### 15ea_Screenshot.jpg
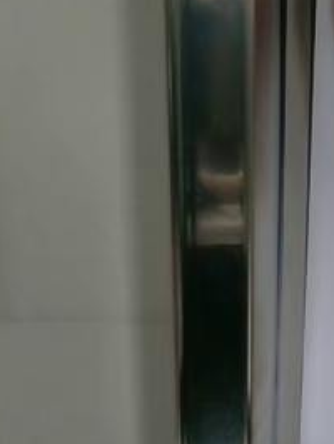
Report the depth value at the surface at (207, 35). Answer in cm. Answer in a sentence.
The z-distance from the camera to the surface at (207, 35) is 8.5 cm.
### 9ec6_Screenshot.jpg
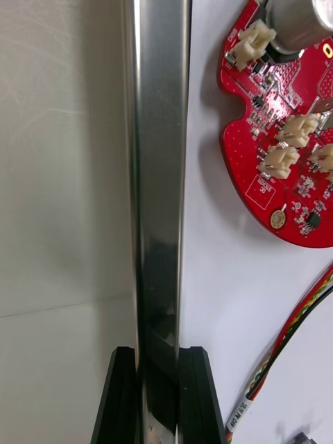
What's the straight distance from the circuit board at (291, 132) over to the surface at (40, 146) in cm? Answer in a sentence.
From the circuit board at (291, 132) to the surface at (40, 146) it is 8.8 cm.
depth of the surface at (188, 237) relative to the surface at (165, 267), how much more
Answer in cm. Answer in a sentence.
The extra depth of the surface at (188, 237) over the surface at (165, 267) is 3.9 cm.
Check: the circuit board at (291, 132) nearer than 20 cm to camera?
Yes
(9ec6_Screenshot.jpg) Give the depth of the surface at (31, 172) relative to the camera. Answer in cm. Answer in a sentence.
From where the picture was taken, the surface at (31, 172) is about 8.7 cm away.
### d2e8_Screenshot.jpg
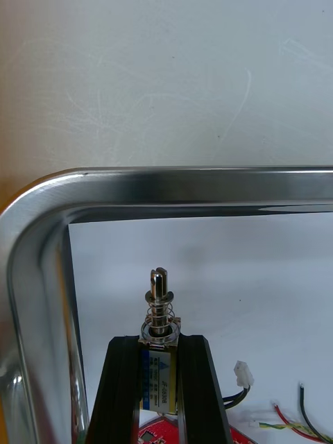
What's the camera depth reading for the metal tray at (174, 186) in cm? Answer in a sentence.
Relative to the camera, the metal tray at (174, 186) sits at a depth of 9.1 cm.
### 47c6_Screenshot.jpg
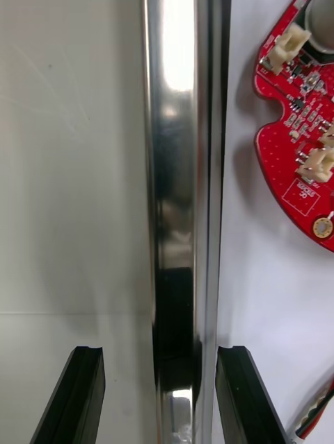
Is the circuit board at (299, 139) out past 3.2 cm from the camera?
Yes
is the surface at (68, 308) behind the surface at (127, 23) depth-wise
Yes
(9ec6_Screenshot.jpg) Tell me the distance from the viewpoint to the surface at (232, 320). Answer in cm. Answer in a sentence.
The distance from the camera to the surface at (232, 320) is 13.7 cm.
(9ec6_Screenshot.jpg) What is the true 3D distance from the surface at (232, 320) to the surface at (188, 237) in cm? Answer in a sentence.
The surface at (232, 320) and the surface at (188, 237) are 5.5 cm apart.
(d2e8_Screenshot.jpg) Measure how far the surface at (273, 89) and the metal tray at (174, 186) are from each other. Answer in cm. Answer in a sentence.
From the surface at (273, 89) to the metal tray at (174, 186) it is 6.8 cm.
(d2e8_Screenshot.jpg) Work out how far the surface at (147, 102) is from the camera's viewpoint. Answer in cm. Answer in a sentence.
The camera is separated from the surface at (147, 102) by 11.2 cm.
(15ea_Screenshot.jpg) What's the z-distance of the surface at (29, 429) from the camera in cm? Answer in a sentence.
The image puts the surface at (29, 429) at a depth of 14.3 cm.
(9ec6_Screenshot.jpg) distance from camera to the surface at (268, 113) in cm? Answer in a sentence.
The surface at (268, 113) lies at roughly 10.0 cm from the camera.
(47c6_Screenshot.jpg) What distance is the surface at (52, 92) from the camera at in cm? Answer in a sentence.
The z-distance from the camera to the surface at (52, 92) is 8.6 cm.
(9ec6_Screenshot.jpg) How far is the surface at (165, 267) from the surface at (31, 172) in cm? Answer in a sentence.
As the crow flies, the surface at (165, 267) to the surface at (31, 172) is 5.3 cm.
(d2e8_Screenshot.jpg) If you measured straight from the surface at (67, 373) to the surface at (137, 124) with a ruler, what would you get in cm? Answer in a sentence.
Measured in 3D, the distance from the surface at (67, 373) to the surface at (137, 124) is 12.3 cm.
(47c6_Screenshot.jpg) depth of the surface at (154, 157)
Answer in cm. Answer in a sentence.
From where the picture was taken, the surface at (154, 157) is about 6.2 cm away.
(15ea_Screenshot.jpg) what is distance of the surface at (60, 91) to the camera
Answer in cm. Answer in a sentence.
The camera is separated from the surface at (60, 91) by 12.1 cm.
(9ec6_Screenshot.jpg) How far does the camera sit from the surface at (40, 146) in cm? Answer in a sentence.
Looking through the camera, the surface at (40, 146) is about 8.5 cm away.
